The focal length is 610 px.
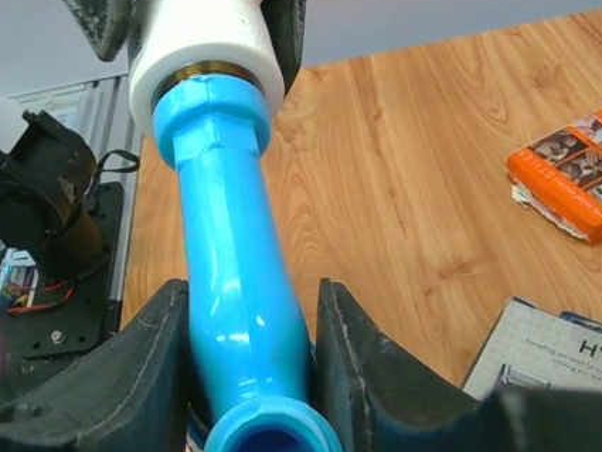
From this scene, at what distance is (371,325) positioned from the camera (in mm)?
113

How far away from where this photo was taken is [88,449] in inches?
2.34

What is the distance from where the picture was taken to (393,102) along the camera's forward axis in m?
0.648

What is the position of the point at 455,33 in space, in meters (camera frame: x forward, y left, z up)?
(0.752, -0.186, 0.234)

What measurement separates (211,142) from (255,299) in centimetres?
3.8

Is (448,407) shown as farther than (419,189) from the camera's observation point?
No

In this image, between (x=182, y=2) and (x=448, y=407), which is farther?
(x=182, y=2)

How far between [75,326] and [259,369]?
1.450 ft

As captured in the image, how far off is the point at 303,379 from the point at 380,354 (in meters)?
0.017

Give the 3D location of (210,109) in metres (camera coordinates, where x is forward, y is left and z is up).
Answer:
(0.132, 0.020, 0.025)

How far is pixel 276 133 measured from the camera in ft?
2.115

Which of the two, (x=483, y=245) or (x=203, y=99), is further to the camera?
(x=483, y=245)

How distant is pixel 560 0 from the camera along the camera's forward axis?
73.6cm

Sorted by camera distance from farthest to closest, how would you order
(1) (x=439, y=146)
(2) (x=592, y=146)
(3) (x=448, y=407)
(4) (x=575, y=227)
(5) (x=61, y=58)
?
(5) (x=61, y=58) > (1) (x=439, y=146) > (2) (x=592, y=146) > (4) (x=575, y=227) > (3) (x=448, y=407)

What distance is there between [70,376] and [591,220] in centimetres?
47.1

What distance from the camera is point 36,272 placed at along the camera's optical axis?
1.802ft

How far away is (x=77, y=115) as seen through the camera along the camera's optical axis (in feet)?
2.381

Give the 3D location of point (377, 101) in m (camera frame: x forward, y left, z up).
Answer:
(0.654, -0.080, 0.133)

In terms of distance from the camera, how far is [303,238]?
542mm

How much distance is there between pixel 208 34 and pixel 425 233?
0.416 meters

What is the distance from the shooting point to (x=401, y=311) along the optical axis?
0.479 metres

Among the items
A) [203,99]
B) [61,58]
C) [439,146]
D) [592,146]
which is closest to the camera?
[203,99]

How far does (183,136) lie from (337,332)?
0.185 feet
